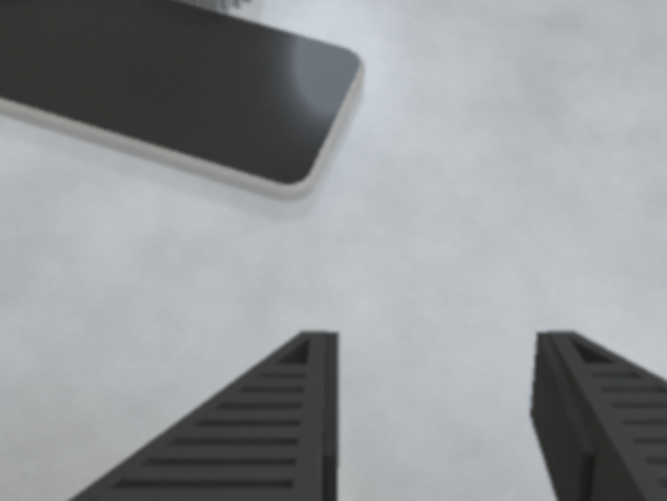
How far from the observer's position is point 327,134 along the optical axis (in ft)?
1.104

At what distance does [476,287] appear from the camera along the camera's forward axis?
12.34 inches

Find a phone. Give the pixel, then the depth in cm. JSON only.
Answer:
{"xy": [147, 75], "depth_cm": 34.8}

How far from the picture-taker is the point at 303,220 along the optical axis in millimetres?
325

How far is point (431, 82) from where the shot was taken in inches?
14.34

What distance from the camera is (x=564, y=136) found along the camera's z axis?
0.352 metres

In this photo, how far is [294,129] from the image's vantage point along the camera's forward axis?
0.337 metres

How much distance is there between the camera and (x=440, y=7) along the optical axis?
38.8 centimetres
